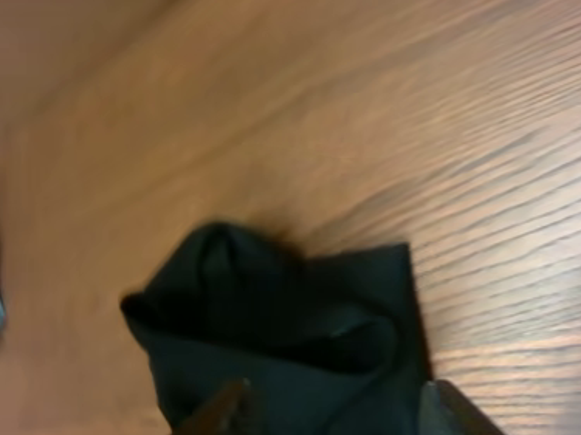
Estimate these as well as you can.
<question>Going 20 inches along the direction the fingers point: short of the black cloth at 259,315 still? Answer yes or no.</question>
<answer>no</answer>
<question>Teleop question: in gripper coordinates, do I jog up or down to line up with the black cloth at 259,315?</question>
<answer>down</answer>
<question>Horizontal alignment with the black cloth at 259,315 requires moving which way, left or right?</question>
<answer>left</answer>
